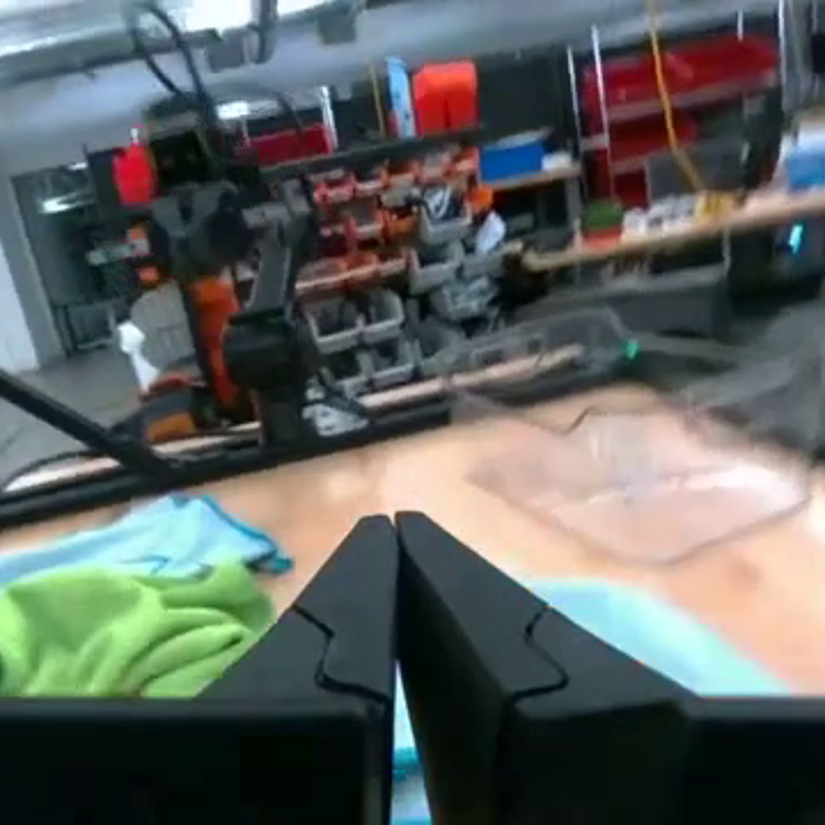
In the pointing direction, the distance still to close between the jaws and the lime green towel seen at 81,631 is twenty-seven centimetres.
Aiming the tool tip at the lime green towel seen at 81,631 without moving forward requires fifteen centimetres to the left and twenty-two centimetres down.
